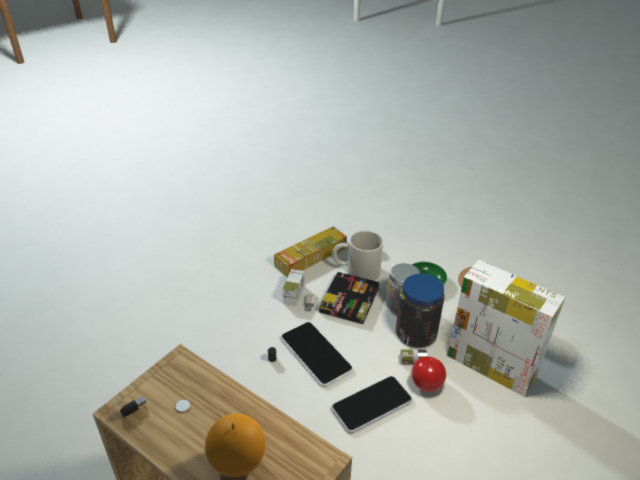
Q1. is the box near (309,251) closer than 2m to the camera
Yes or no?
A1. yes

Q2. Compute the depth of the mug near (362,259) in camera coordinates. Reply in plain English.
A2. The mug near (362,259) sits about 1.33m away.

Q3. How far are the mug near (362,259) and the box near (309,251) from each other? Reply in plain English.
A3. The distance is about 0.14m.

